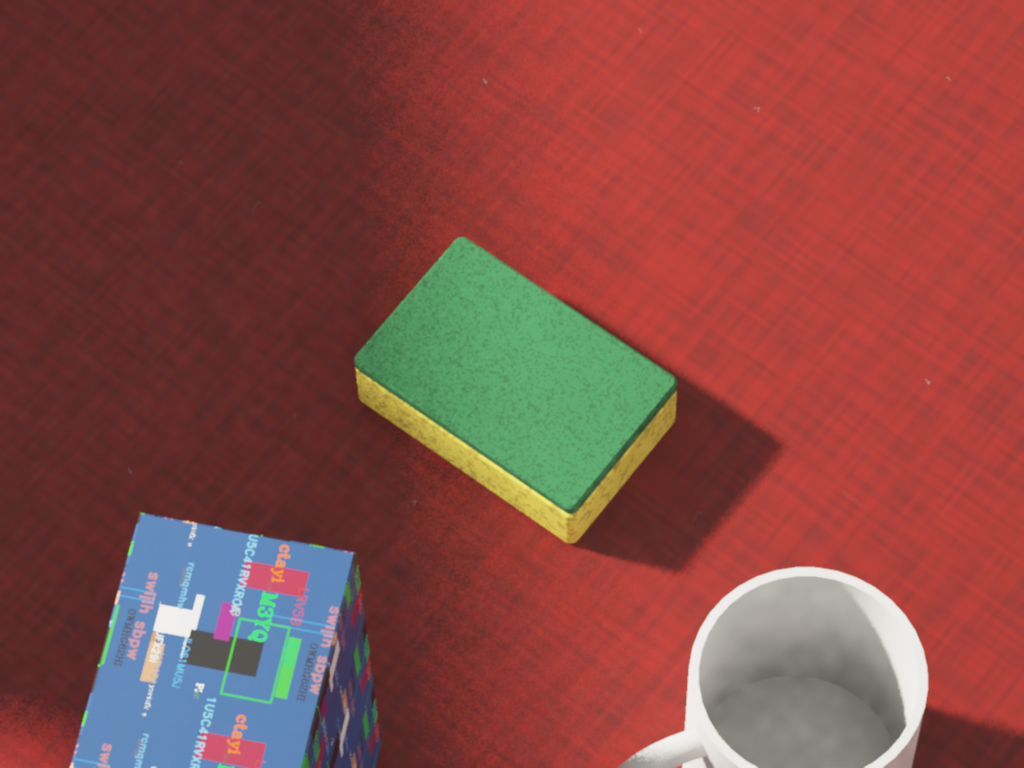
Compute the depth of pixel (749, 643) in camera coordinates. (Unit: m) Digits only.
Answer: 1.33
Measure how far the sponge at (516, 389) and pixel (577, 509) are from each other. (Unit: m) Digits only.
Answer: 0.05
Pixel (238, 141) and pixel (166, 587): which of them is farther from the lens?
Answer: pixel (238, 141)
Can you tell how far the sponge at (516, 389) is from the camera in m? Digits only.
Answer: 1.38
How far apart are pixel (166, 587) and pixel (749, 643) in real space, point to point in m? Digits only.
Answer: 0.22
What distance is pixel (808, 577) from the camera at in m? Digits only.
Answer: 1.29
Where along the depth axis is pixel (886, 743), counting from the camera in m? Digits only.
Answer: 1.35
